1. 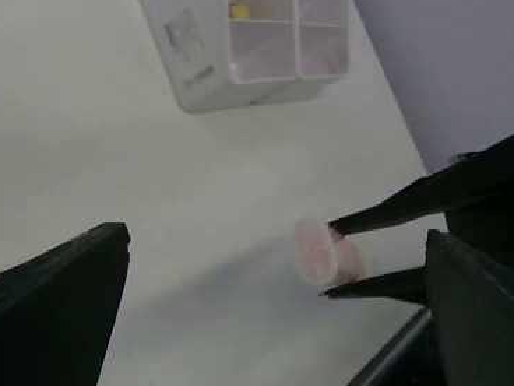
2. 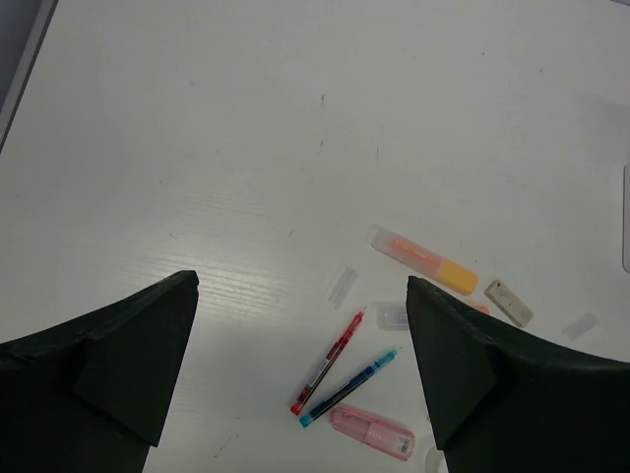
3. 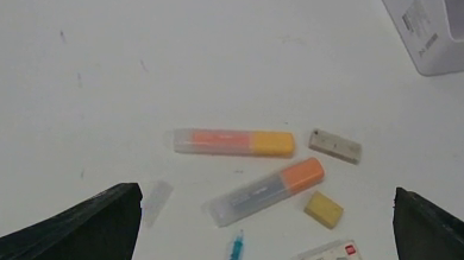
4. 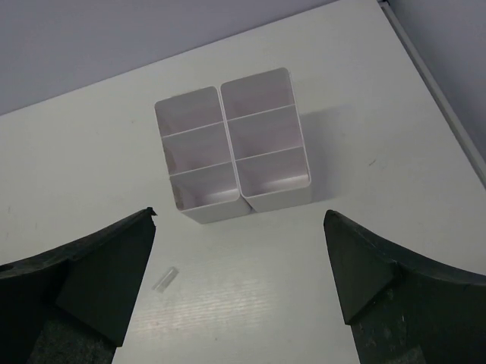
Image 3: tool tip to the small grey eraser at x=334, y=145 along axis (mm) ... 228
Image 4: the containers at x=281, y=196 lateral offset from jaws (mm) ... 47 right
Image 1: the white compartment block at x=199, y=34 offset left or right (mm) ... 78 left
